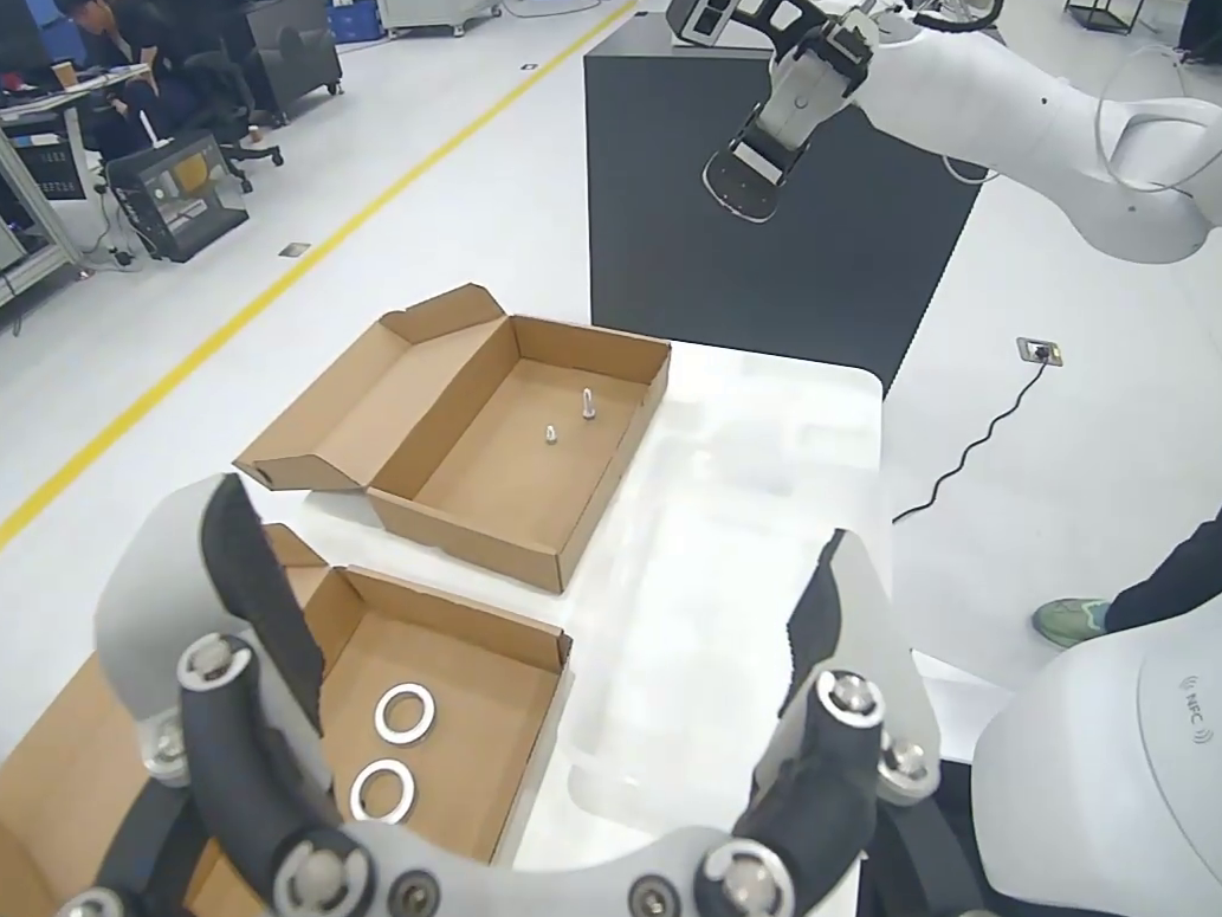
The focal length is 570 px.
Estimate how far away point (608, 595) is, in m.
0.532
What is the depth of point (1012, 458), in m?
1.481
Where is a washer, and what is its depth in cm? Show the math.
Location: (380, 764)
Edges: (350, 790), (414, 790)
Span in the image = 414 − 350 = 64 px
Real span ≈ 5.1 cm
Distance from the camera = focal length × real span / span in the image = 570 × 5.1 / 64 = 45.4 cm
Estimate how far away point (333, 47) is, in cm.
383.4
